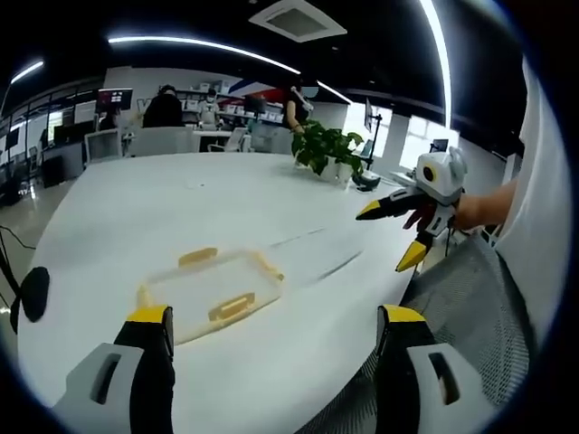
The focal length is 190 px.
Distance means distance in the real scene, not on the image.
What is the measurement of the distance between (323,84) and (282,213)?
5.661m

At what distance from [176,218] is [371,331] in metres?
0.416

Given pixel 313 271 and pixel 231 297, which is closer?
pixel 231 297

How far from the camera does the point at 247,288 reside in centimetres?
25.0

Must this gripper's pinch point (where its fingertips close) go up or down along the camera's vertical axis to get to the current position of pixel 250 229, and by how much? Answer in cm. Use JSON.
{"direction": "up", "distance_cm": 3.0}

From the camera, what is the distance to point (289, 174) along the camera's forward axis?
0.914 metres

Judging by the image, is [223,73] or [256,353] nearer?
[256,353]

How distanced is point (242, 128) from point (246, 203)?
9.206 ft

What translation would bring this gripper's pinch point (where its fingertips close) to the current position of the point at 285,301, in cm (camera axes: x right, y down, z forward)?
(0.3, 6.1, 11.9)

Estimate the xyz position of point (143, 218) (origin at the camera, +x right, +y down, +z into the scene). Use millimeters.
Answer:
(-309, -2, 337)

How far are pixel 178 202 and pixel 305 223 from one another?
12.86 inches

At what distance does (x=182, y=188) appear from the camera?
1.711ft

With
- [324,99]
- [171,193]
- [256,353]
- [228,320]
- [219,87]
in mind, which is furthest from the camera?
[324,99]

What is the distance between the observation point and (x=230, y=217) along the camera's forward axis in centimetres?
42.1

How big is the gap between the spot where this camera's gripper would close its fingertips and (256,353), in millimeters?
106

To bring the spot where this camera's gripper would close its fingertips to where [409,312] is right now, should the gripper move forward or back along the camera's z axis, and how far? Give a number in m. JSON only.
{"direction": "back", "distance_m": 0.041}

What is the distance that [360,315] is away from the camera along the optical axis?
236 mm

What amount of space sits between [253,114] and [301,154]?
3968mm

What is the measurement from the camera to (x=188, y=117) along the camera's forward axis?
13.162 ft

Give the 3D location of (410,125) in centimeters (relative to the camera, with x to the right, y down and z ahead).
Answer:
(349.7, -261.8, 402.4)

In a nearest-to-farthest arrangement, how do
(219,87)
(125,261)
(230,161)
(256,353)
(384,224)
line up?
(256,353) < (125,261) < (384,224) < (230,161) < (219,87)

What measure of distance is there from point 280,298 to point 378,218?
0.206m

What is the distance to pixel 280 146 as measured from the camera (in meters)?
2.378

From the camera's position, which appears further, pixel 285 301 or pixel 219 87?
pixel 219 87

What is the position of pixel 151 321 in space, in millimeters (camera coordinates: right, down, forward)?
(-69, 53, 71)

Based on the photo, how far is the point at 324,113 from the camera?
5596 mm

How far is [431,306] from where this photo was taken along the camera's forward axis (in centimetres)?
24.1
